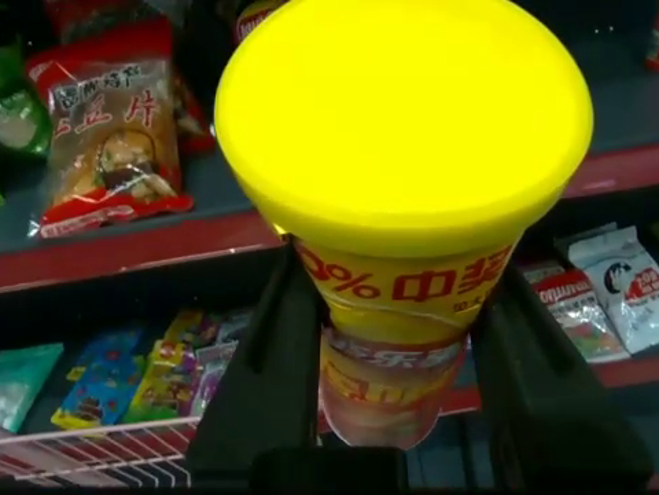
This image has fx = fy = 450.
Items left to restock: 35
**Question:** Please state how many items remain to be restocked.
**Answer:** There are 35 items left to restock.

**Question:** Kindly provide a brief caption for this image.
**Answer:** A gripper grasps a yellow-lidded container before shelves of packaged goods.

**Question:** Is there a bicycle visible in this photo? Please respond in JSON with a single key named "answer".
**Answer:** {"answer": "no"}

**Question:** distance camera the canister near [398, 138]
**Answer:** 6.4 cm

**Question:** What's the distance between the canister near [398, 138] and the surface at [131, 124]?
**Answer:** 51.8 cm

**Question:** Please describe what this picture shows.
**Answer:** A dark gripper holds a container with a bright yellow lid in front of shelves stocked with colorful packaged goods.

